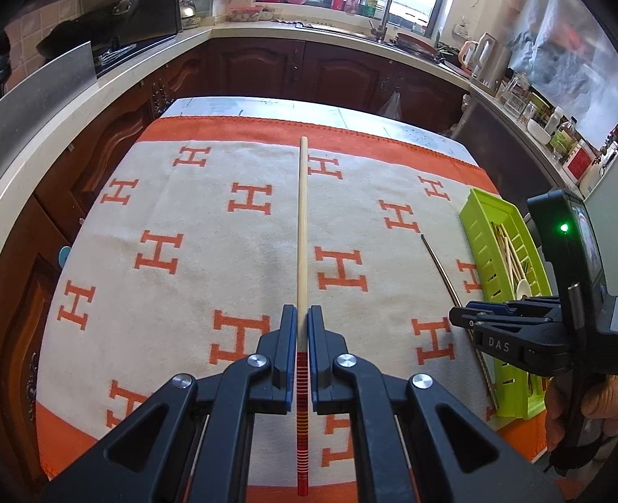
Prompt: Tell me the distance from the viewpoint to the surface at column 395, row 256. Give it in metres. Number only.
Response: 0.24

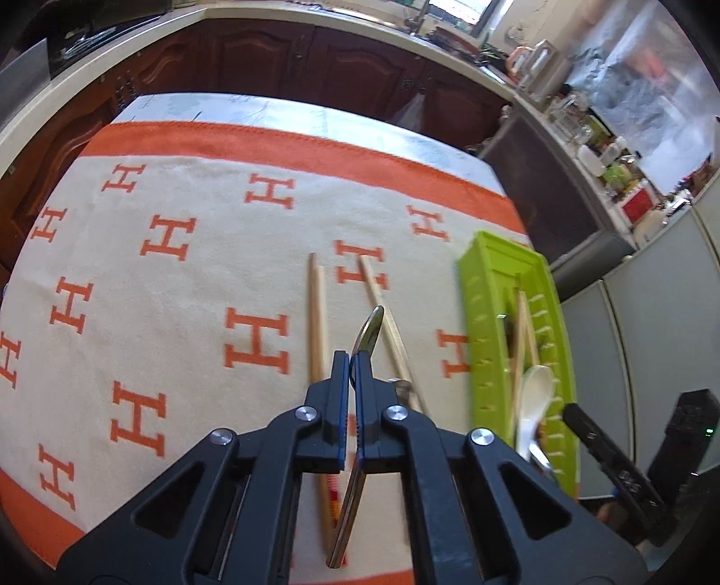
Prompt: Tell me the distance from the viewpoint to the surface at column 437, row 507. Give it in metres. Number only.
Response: 0.04

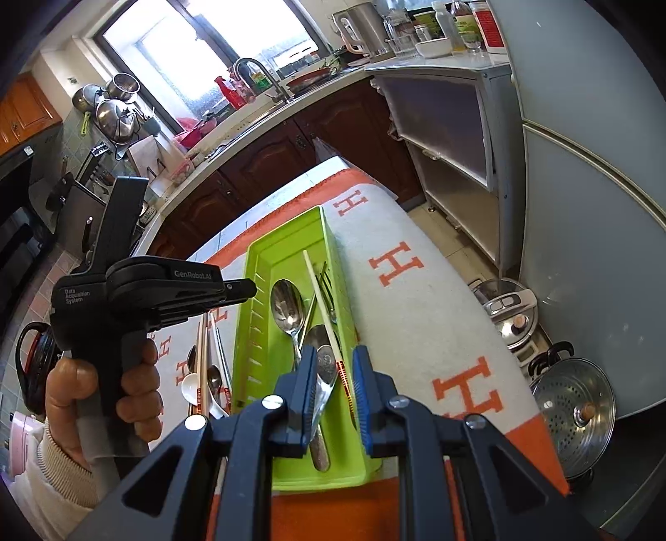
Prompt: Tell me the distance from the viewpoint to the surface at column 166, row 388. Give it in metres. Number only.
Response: 0.33

